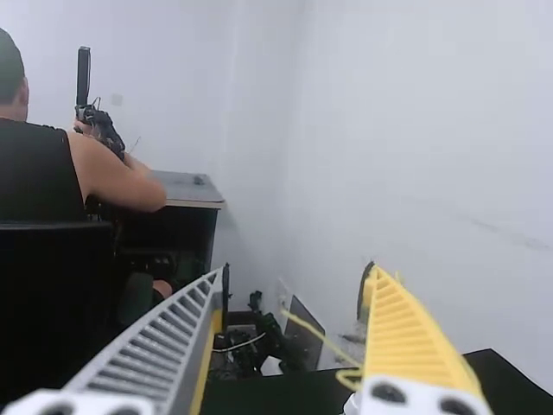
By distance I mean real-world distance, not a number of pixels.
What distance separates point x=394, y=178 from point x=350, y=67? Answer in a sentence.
The straight-line distance between point x=394, y=178 and point x=350, y=67 is 1.4 ft.
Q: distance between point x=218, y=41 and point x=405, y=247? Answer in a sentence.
Taking depth into account, point x=218, y=41 and point x=405, y=247 are 4.1 ft apart.
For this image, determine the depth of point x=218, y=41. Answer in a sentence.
The z-distance from the camera to point x=218, y=41 is 5.8 ft.
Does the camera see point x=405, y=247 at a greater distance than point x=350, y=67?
nope
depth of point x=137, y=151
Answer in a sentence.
Point x=137, y=151 is at a depth of 5.9 ft.
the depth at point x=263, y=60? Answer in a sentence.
The camera sees point x=263, y=60 at a depth of 5.6 ft.
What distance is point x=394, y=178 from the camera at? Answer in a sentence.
The depth at point x=394, y=178 is 3.4 ft.
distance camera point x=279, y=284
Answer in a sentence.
The estimated depth of point x=279, y=284 from the camera is 5.6 ft.
